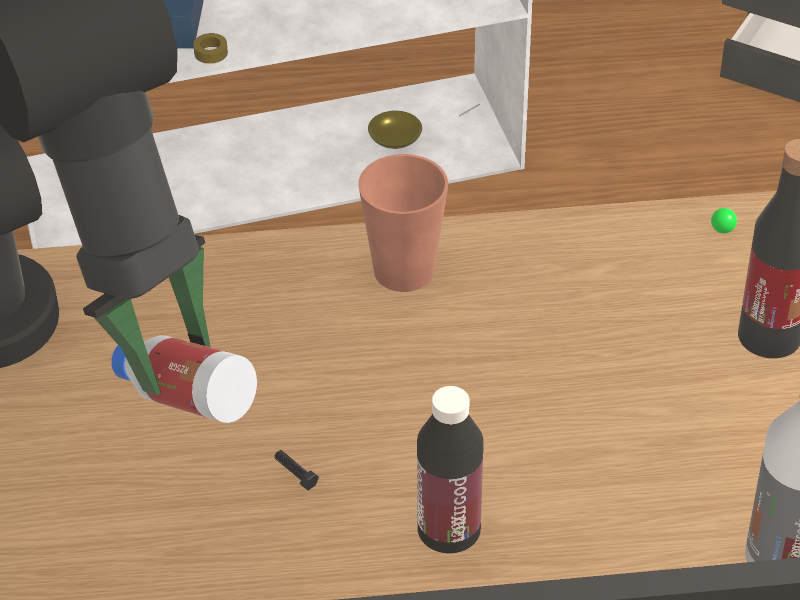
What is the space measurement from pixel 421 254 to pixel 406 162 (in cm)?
9.0

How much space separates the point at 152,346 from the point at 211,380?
7.1 centimetres

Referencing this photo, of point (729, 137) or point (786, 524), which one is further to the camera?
point (729, 137)

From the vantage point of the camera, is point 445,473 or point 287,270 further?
point 287,270

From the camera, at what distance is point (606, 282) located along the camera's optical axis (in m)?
1.930

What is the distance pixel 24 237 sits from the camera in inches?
127.12

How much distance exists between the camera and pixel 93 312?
4.497 feet

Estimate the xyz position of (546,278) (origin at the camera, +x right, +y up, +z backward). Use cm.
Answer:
(14.3, 2.1, -193.5)

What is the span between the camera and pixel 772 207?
5.761 ft

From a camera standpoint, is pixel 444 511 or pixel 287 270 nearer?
pixel 444 511

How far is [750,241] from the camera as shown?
1.969 m

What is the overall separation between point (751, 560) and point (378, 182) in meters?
0.512

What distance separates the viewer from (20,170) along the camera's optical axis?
1753 mm

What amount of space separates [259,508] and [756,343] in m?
0.491

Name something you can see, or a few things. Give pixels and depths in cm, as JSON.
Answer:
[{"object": "bottle", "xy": [449, 474], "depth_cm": 162.4}]

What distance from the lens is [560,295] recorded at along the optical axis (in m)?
1.918

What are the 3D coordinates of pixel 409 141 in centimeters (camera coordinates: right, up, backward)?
(1.6, 27.0, -337.2)

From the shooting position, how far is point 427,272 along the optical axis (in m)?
1.915
